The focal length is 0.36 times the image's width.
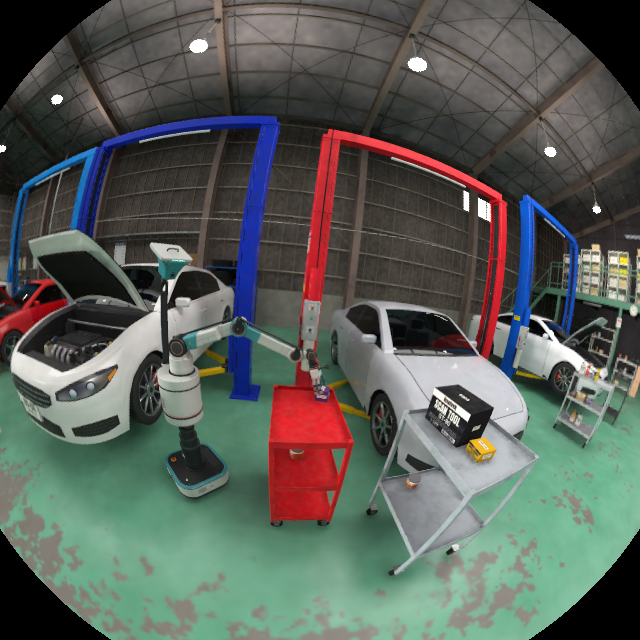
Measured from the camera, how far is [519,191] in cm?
693.3

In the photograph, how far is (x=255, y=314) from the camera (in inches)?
276.77

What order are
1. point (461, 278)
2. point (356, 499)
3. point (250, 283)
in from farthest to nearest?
point (461, 278) > point (250, 283) > point (356, 499)

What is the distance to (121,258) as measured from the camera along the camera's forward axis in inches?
233.93

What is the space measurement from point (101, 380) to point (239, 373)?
191.9 cm

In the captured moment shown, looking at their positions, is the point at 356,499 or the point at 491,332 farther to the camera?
the point at 491,332

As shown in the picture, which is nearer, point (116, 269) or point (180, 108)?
point (116, 269)

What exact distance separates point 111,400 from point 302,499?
1578 mm

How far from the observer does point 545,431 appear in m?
2.071

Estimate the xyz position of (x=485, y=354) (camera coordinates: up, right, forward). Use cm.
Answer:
(-62.0, 297.6, 336.8)

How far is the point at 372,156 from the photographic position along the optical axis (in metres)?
6.551

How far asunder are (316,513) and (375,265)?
23.556 feet

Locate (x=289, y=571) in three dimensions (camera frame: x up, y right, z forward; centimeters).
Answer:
(-158.0, -19.2, 81.0)

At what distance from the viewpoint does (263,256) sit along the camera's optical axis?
22.467ft

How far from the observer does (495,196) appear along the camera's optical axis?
2862 mm

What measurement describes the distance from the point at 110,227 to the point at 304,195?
24.792ft

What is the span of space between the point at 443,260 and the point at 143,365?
9.052 meters

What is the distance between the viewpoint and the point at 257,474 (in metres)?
1.674

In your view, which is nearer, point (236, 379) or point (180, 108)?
point (236, 379)

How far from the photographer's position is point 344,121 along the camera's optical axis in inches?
233.81

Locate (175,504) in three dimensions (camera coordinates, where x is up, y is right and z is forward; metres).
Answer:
(-1.416, -1.109, 1.110)

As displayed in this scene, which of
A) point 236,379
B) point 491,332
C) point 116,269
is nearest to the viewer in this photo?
point 116,269

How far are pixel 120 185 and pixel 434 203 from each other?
12.118m
